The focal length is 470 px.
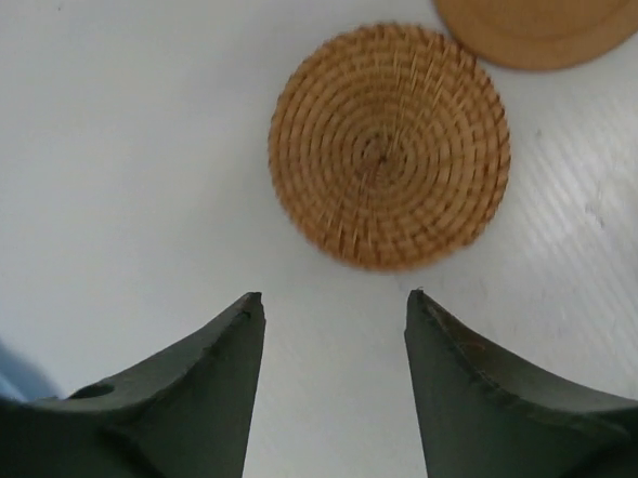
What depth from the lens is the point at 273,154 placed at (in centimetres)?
22.2

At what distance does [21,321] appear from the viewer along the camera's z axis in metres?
0.31

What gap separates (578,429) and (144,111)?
246 mm

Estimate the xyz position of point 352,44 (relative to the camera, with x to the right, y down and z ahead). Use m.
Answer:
(0.015, -0.083, 0.200)

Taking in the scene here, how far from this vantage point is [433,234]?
0.20m

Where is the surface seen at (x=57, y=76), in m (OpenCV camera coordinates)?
(-0.141, -0.088, 0.258)

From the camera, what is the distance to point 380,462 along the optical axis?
244 millimetres

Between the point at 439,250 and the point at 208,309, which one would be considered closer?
the point at 439,250

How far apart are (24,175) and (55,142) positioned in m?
0.03

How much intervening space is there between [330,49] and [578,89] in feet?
0.33

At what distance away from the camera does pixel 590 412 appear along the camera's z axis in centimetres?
4.1

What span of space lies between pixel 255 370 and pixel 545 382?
0.08 m

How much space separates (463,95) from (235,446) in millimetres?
155

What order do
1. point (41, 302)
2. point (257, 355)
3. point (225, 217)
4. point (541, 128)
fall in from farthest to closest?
1. point (41, 302)
2. point (225, 217)
3. point (541, 128)
4. point (257, 355)

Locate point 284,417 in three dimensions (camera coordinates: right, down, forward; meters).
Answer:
(-0.019, 0.099, 0.258)

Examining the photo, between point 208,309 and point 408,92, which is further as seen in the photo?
point 208,309

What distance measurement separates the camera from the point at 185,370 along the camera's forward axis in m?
0.09

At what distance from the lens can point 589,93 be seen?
17.6cm

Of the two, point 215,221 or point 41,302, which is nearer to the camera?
point 215,221

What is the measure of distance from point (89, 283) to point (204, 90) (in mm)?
139

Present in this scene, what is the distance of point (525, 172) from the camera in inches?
7.46

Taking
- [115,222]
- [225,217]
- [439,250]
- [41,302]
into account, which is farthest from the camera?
[41,302]

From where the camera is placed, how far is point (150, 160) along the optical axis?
0.821 ft
